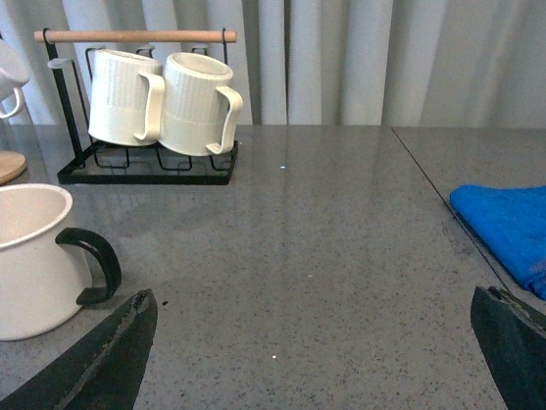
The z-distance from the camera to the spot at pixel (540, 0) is 66.6 centimetres.
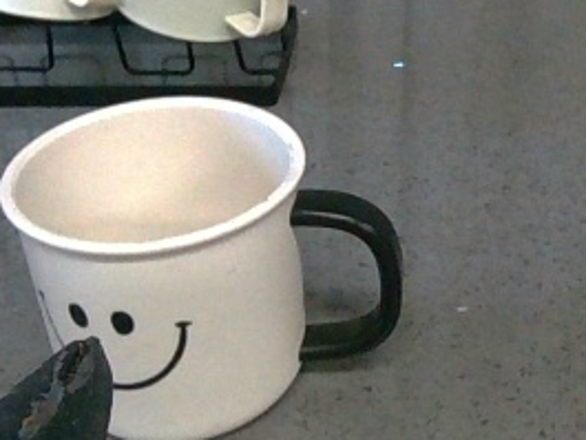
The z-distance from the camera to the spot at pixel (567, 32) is 58.8 centimetres.
